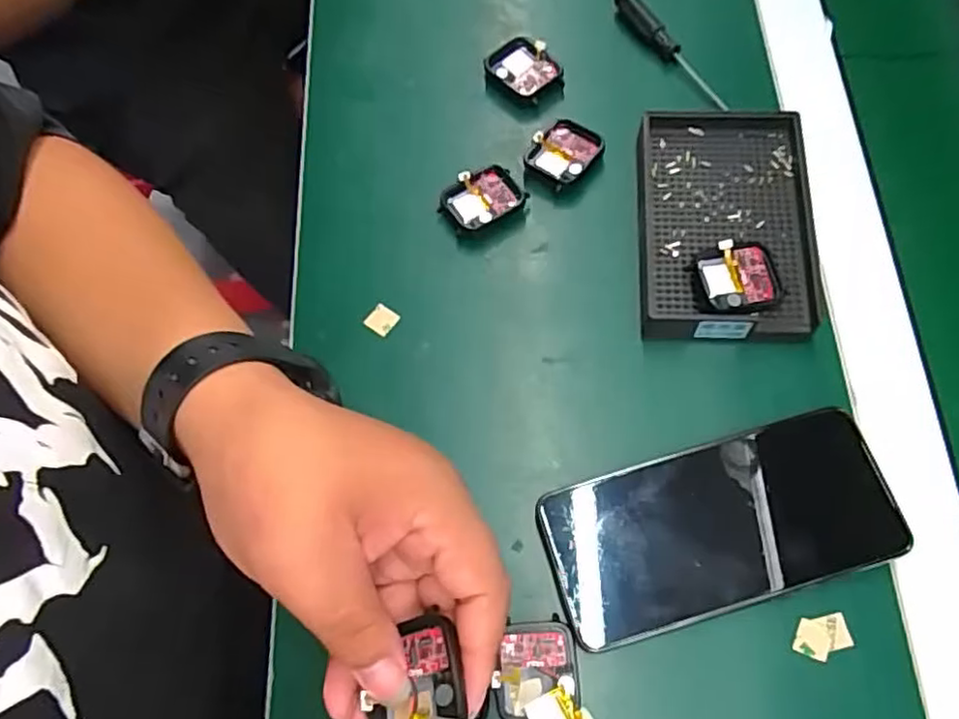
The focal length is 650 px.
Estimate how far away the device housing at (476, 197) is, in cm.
38.5
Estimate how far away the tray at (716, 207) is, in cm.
36.8
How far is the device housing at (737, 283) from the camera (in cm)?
34.1
